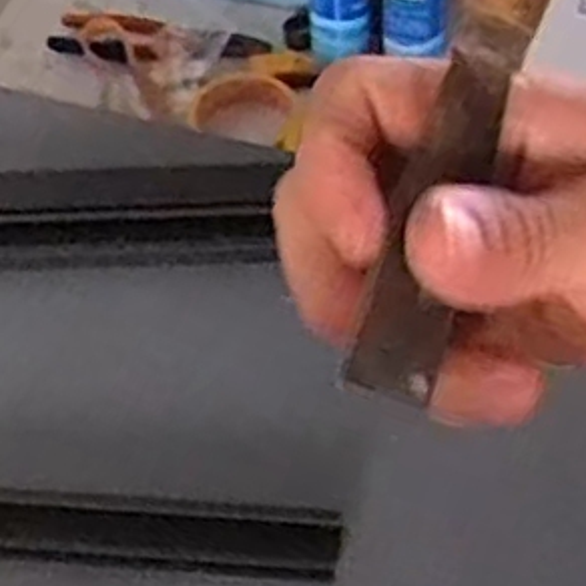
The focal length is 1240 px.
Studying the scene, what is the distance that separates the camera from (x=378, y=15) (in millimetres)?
944

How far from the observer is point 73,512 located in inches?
28.51

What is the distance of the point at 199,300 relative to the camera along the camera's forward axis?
0.829m

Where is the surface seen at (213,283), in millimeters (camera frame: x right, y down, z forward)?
(-52, -7, 829)

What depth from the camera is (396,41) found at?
0.949 m

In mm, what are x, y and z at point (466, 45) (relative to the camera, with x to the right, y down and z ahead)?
(35, -50, 245)

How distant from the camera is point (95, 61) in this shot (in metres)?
0.995

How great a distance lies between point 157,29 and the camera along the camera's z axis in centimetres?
100.9

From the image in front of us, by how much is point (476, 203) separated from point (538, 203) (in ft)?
0.051

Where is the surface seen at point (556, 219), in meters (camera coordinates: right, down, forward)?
(0.051, -0.014, 0.240)

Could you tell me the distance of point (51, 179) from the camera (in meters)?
0.869

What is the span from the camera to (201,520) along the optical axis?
2.379 feet

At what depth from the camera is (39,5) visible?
1027 mm
